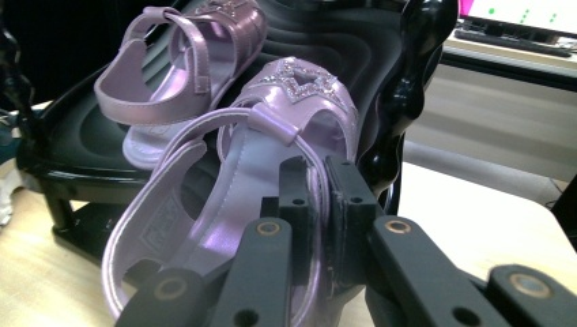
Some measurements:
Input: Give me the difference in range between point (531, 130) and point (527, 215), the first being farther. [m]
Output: 0.923m
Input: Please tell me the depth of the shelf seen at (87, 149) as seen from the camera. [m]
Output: 0.225m
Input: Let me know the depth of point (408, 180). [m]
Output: 0.435m
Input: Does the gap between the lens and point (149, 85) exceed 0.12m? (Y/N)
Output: Y
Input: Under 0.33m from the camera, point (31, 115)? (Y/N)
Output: Y
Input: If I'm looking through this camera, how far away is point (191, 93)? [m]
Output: 0.182m
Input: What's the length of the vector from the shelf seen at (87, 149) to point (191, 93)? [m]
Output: 0.108m
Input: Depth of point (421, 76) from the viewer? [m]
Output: 0.102m
